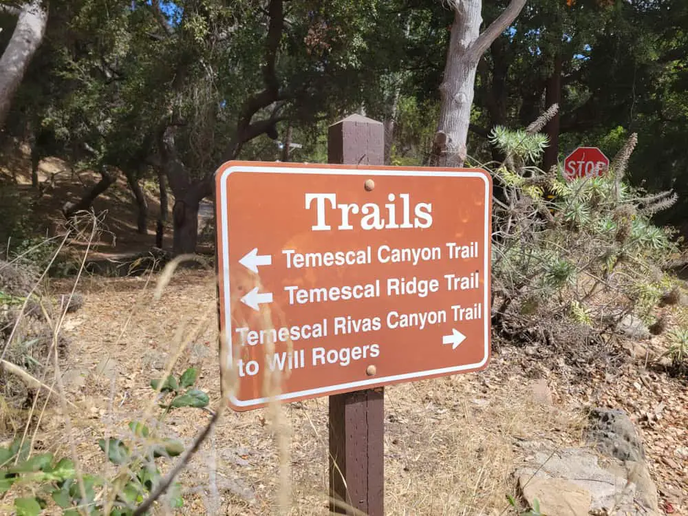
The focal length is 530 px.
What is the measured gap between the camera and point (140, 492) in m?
1.22

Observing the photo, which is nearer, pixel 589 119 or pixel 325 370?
pixel 325 370

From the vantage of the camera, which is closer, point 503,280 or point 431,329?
point 431,329

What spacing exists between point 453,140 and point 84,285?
17.0 ft

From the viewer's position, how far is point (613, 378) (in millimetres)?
4719

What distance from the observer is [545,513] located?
8.23 ft

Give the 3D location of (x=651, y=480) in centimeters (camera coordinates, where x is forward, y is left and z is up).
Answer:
(321, -188, -136)

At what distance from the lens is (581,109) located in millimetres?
15320

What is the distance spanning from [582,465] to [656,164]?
12.0 metres

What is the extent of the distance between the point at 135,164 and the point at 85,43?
353cm

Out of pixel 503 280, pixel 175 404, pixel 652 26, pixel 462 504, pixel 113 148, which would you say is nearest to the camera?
pixel 175 404

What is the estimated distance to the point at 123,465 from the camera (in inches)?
40.1

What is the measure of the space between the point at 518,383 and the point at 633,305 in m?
1.28

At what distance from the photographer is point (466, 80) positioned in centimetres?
636

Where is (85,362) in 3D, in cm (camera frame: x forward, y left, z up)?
(417, 204, -82)

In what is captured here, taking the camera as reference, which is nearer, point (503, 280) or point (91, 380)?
point (91, 380)

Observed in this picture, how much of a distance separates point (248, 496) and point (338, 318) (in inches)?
21.2

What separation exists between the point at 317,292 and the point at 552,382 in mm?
3694

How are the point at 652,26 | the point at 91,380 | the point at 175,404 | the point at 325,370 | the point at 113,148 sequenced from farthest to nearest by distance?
1. the point at 113,148
2. the point at 652,26
3. the point at 91,380
4. the point at 325,370
5. the point at 175,404

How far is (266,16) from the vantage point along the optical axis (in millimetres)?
11422

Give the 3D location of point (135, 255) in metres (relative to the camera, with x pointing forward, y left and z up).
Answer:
(11.52, 4.56, 0.05)

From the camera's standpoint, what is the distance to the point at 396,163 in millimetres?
5848

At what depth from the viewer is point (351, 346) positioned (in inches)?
62.1
